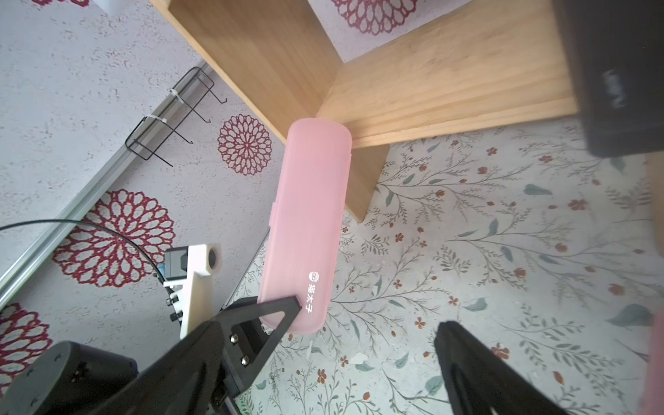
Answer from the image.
**Question:** The spot at pixel <595, 128> and the spot at pixel <311, 116>: distance (inches)? Return JSON.
**Answer:** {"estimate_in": 12.8}

**Question:** Which is nearer in depth, the spot at pixel <490, 185> or the spot at pixel <454, 14>? Return JSON.
**Answer:** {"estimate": "spot at pixel <454, 14>"}

**Question:** Estimate the distance between the camera and the spot at pixel <93, 271>. Give it in inches. Return JSON.
**Answer:** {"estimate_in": 19.9}

**Question:** I'd like to know the distance between the spot at pixel <454, 14> and the spot at pixel <490, 185>. Give it in inches. Return JSON.
**Answer:** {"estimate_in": 9.3}

**Question:** how far away is the spot at pixel <595, 128> from the camera in this shot
Give it in inches. Return JSON.
**Answer:** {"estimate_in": 4.8}

**Question:** How far is the spot at pixel <603, 224> located from the spot at pixel <583, 28> (inches)? Return JSON.
**Answer:** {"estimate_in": 9.5}

**Question:** Estimate the camera's range to the spot at pixel <583, 28>. Give it in inches. Return JSON.
**Answer:** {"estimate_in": 5.8}

**Question:** What's the camera depth reading for the spot at pixel <311, 116> (inches)? Return JSON.
**Answer:** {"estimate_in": 15.0}

